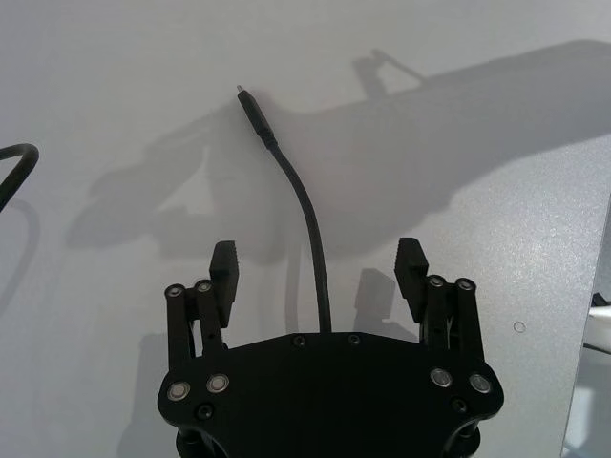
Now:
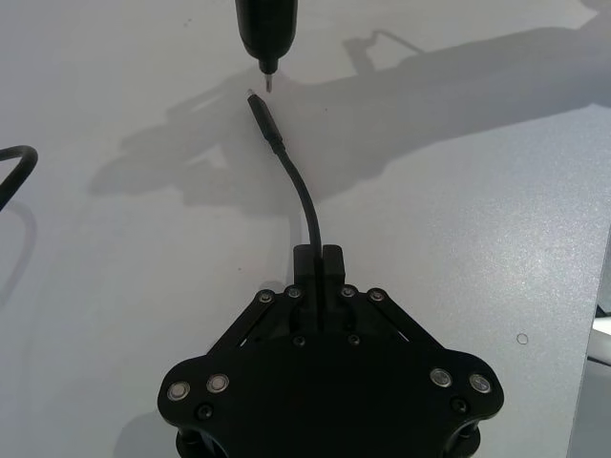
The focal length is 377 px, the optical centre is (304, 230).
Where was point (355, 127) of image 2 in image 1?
[351, 121]
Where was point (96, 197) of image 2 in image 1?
[97, 196]
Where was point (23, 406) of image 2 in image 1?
[32, 402]
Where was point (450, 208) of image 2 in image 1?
[446, 199]
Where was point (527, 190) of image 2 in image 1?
[523, 180]
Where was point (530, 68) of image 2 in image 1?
[526, 56]
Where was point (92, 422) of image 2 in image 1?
[98, 416]
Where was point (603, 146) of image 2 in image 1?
[600, 134]
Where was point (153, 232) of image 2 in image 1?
[153, 230]
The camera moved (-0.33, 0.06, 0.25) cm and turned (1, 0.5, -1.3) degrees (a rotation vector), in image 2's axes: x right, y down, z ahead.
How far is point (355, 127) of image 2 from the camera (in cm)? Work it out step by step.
Same point in image 1: (351, 121)
Lens distortion: small
With the camera's turn undone = (351, 121) rotated by (-1, -0.5, 1.3) degrees = (350, 129)
Parallax in x = 350 - 355 = -5 px, too small to triangulate
Depth by eye: about 25.0 cm
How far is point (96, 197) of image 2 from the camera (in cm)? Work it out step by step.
Same point in image 1: (97, 196)
Lens distortion: small
With the camera's turn undone = (97, 196) rotated by (-1, -0.5, 1.3) degrees = (94, 198)
Parallax in x = 94 - 96 = -2 px, too small to triangulate
Depth by eye: about 23.8 cm
